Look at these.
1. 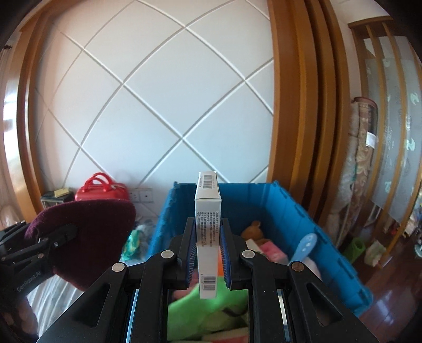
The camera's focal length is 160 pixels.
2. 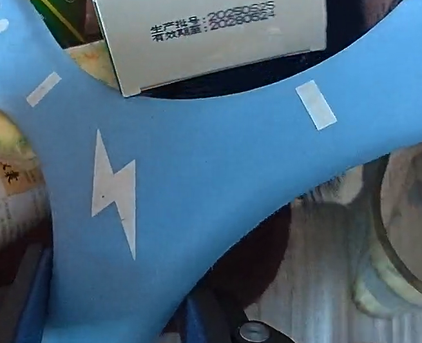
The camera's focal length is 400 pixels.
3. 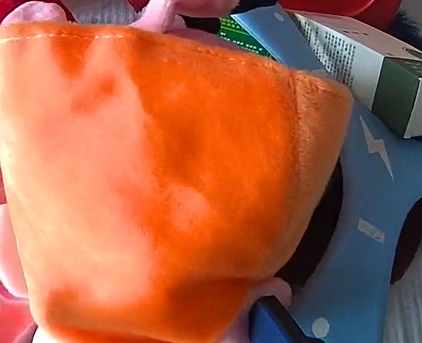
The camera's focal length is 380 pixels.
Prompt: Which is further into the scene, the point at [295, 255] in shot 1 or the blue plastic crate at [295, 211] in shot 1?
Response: the blue plastic crate at [295, 211] in shot 1

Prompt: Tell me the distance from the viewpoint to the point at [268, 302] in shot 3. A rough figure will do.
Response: 0.11 m

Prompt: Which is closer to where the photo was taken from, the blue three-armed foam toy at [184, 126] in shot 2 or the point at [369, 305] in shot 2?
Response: the blue three-armed foam toy at [184, 126] in shot 2

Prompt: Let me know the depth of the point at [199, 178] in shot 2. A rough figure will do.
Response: 0.11 m

